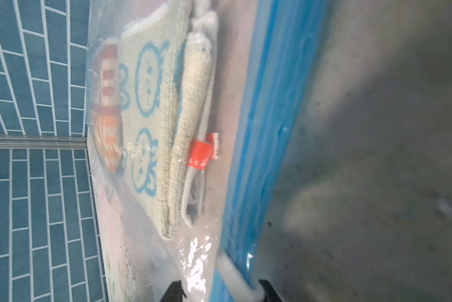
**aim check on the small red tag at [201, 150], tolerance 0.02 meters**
nope

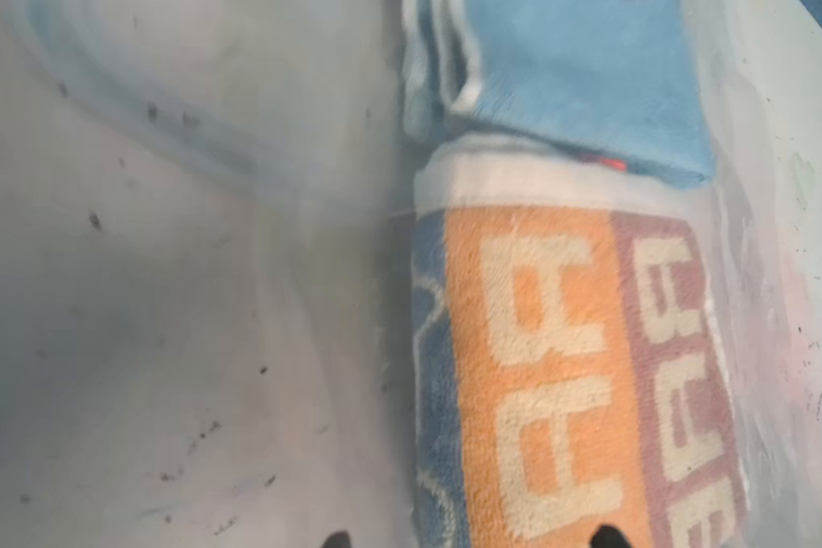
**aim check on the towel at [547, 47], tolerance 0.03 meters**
nope

